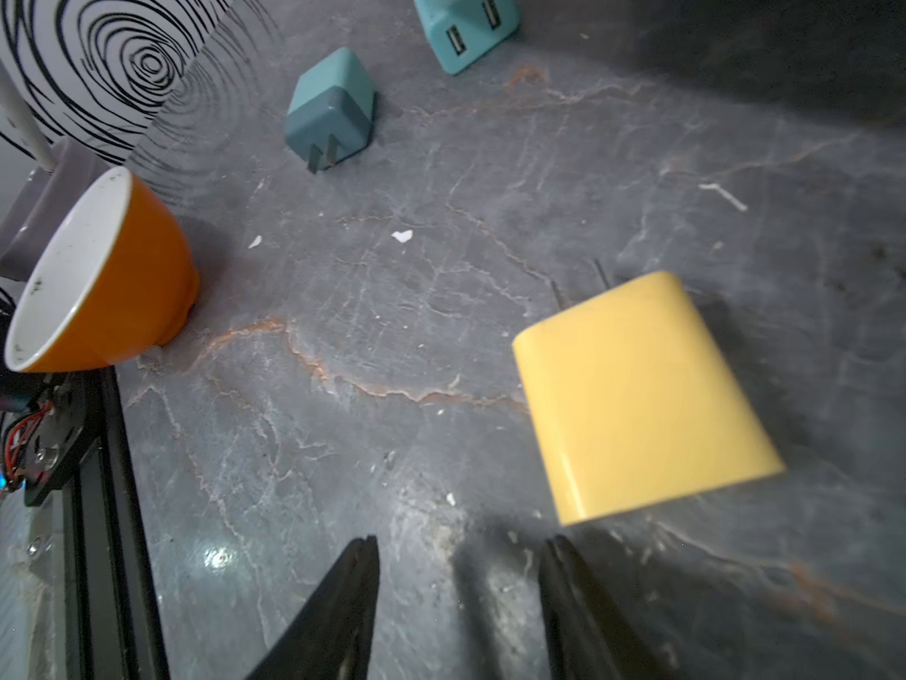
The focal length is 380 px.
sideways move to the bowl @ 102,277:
left by 17cm
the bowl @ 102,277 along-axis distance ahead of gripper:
11cm
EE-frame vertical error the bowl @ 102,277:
up by 3cm
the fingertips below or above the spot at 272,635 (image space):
above
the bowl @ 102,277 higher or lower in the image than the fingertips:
higher
